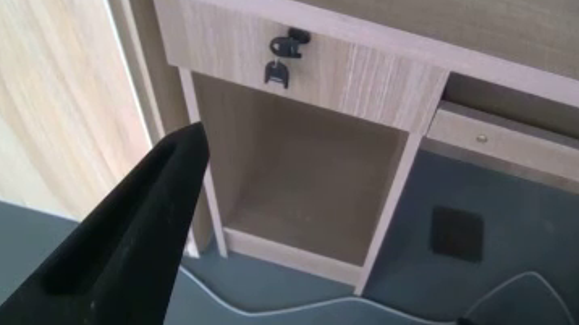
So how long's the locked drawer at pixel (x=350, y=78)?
10 in.

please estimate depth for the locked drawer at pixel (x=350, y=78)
19 in.

